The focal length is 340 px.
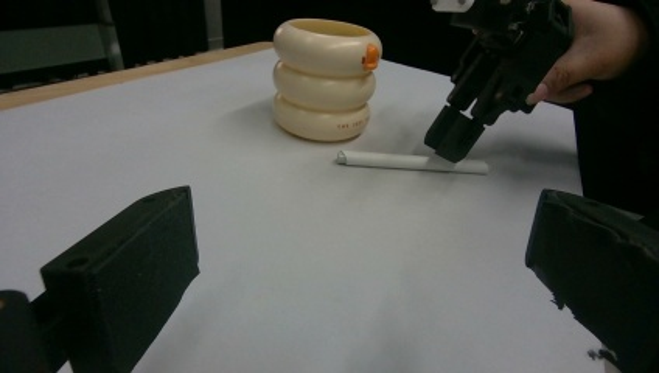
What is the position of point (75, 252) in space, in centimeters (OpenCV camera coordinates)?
(-4.6, 1.2, 6.1)

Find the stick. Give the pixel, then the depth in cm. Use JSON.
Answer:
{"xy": [389, 162], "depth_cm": 31.0}

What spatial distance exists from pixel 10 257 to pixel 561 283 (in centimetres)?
26.0

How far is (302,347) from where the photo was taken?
16.6 cm

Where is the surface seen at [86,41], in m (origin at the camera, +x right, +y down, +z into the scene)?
(-1.085, -0.650, 1.491)

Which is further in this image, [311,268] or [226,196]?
[226,196]

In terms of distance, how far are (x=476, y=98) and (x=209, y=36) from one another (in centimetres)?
274.4

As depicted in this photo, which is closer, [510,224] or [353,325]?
[353,325]

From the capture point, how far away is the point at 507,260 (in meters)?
0.23

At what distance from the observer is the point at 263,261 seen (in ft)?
0.68

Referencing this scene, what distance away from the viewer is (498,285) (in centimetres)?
21.3

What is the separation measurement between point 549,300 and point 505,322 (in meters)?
0.04

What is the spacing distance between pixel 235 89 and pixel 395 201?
272 mm

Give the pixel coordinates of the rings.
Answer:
(324, 81)

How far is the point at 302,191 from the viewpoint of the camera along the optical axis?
270 mm

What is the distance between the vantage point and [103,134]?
1.006ft

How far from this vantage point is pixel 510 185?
31.4cm

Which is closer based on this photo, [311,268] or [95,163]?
[311,268]

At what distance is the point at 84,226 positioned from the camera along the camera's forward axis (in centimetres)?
21.4
